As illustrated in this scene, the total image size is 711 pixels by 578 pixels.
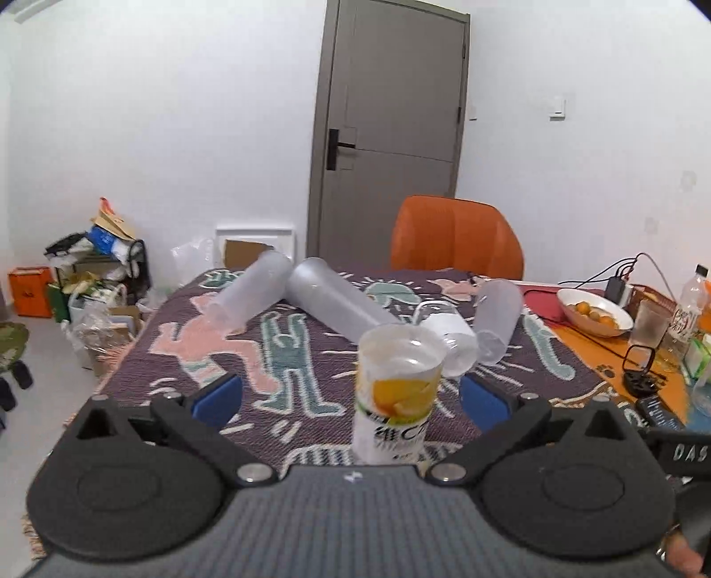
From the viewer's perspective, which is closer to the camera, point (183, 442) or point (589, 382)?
point (183, 442)

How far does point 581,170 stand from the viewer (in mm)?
896

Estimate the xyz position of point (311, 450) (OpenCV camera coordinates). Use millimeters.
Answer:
(-36, 136, 271)

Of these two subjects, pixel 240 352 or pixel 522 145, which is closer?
pixel 240 352

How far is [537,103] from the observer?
1.05m

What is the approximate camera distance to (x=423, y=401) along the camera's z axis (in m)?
0.21

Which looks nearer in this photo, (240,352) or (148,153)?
(240,352)

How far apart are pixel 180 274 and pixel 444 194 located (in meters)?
1.54

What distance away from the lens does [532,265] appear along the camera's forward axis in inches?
48.10

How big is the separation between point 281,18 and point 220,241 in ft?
4.29

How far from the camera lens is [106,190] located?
1.45m

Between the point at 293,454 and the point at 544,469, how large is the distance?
0.831 ft

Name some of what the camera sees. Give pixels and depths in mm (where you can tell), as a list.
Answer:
- orange chair (456,240): 995 mm
- lemon cup (396,393): 201 mm
- white band (447,328)
- grey door (390,132): 1647 mm

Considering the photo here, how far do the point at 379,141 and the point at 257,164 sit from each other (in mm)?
667

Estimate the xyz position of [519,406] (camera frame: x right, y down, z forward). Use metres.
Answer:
(0.054, 0.036, 0.094)

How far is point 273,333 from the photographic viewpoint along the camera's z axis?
43.8cm

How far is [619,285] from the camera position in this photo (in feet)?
1.95

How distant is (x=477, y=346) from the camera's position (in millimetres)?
370
